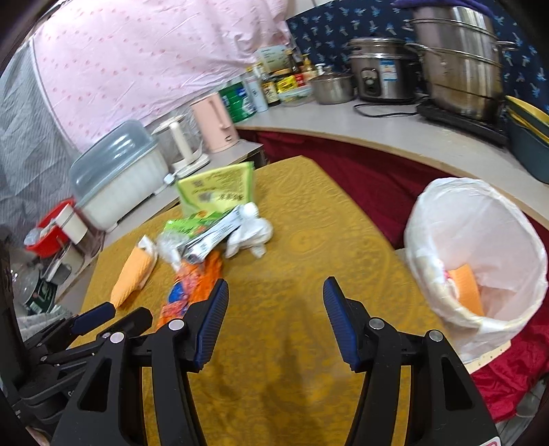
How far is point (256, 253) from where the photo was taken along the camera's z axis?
12.10 inches

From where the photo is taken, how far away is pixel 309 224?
0.322 metres

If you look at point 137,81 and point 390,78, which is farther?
point 137,81

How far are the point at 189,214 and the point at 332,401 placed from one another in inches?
16.04

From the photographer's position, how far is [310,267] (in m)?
0.266

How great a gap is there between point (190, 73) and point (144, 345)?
1067 mm

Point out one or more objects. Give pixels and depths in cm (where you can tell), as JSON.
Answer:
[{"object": "table", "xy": [309, 240], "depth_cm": 29.9}, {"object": "lidded plastic box", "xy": [117, 172], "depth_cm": 55.4}, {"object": "white-lined bin", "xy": [480, 254]}, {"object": "grey counter", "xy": [395, 130], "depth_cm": 41.4}, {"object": "steel steamer pot", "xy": [460, 58]}]

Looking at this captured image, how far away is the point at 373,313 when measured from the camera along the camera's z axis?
0.196m

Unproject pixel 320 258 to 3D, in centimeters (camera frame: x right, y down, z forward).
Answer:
(5.9, 3.6, 27.1)

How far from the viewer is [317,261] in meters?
0.269

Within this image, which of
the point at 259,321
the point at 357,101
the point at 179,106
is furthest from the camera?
the point at 179,106

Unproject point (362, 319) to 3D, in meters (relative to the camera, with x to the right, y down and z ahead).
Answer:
(0.037, 0.038, 0.080)

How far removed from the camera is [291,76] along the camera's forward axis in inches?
33.57

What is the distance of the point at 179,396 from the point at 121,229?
31.13 inches

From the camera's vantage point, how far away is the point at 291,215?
350 millimetres

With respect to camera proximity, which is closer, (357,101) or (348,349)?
(348,349)

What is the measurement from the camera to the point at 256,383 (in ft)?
0.584

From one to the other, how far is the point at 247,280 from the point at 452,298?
254mm
